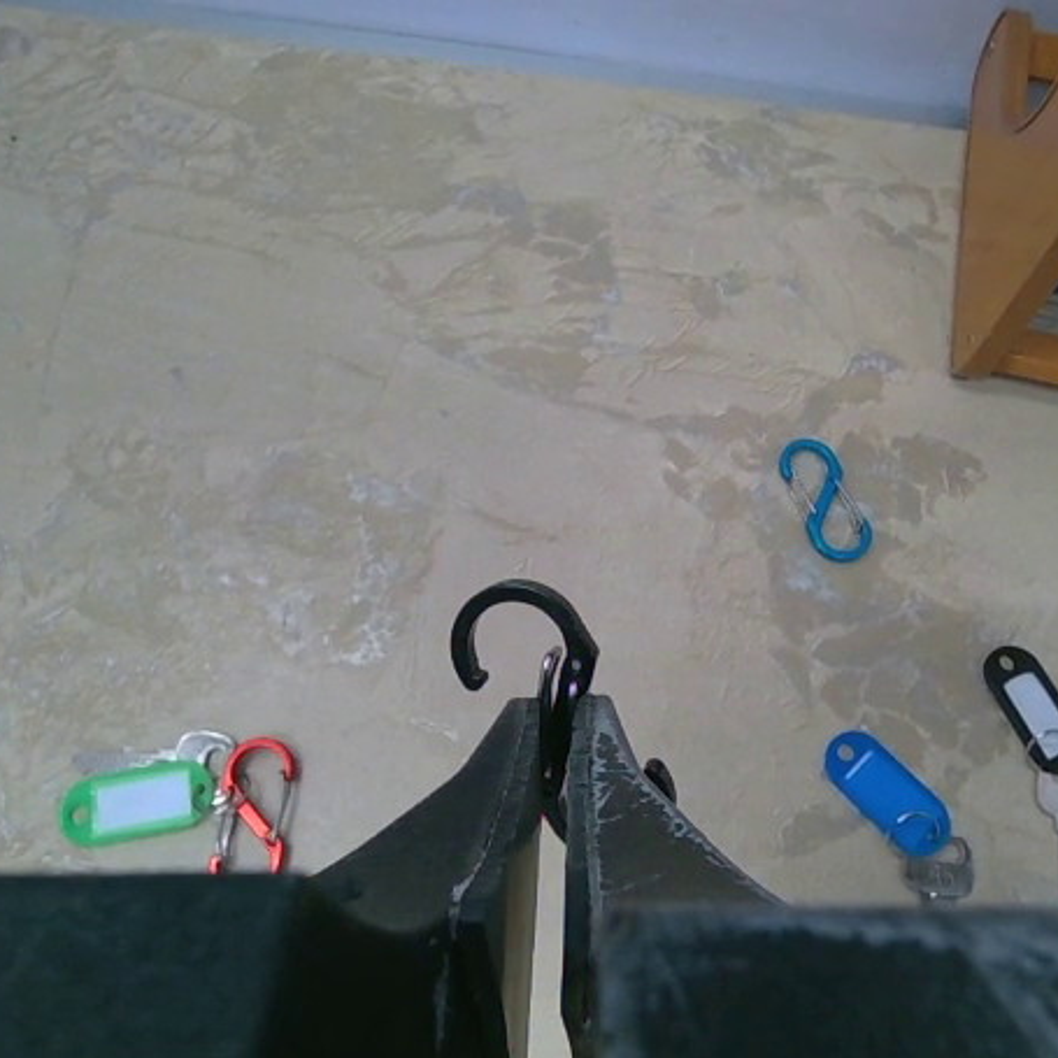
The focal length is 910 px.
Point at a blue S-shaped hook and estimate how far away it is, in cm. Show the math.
Location: (815, 510)
Endpoints: (794, 440), (853, 558)
Size in pixels = √((853 - 794)² + (558 - 440)²) = 132 px
Actual size ≈ 5.3 cm
Depth = focal length · actual size / size in pixels = 910 · 5.3 / 132 = 36.5 cm
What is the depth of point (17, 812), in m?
0.290
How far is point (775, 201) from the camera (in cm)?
40.3
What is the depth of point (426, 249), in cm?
38.3
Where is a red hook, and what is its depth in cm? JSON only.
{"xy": [240, 808], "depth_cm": 29.1}
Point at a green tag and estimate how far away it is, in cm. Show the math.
Location: (152, 801)
Endpoints: (62, 819), (212, 787)
Size in pixels = √((212 - 62)² + (819 - 787)²) = 153 px
Actual size ≈ 4.9 cm
Depth = focal length · actual size / size in pixels = 910 · 4.9 / 153 = 29.1 cm
